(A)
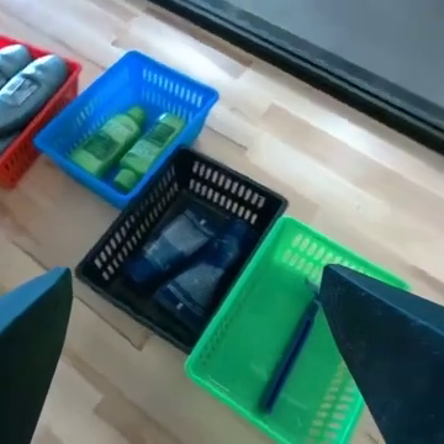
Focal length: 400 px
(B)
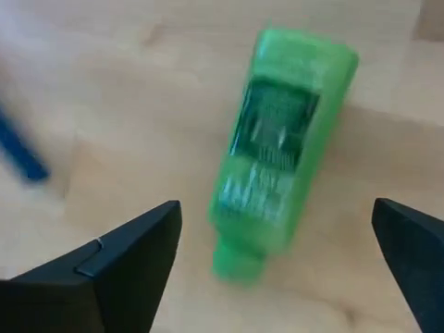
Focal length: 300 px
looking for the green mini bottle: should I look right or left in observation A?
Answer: left
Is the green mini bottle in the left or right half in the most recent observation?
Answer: right
